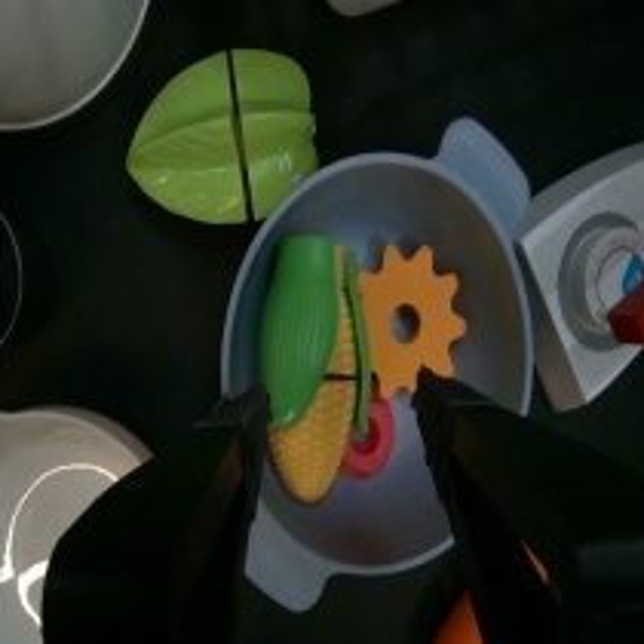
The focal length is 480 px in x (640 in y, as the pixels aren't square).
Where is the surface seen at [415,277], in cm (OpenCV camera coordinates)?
(3.8, -1.3, 19.5)

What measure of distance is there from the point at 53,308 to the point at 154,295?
0.140 feet

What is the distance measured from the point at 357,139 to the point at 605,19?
4.92 inches

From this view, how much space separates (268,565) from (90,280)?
11.7 cm

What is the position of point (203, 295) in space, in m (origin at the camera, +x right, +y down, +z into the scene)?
(-0.051, -0.008, 0.207)

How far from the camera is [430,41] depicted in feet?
0.71

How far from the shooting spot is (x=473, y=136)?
20.6 cm

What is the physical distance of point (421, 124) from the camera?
0.704ft

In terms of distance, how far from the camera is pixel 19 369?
20.1cm

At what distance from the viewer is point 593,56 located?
224 mm

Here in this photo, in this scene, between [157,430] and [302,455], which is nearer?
[302,455]

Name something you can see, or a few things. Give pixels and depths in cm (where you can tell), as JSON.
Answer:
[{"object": "green halved toy", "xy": [225, 130], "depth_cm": 18.1}, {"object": "grey bowl", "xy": [387, 191]}]

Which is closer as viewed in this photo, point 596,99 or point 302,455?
point 302,455

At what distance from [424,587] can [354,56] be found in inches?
7.15

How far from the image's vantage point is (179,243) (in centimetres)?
20.6

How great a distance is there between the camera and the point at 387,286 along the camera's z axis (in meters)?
0.20

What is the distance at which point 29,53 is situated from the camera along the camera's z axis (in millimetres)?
194
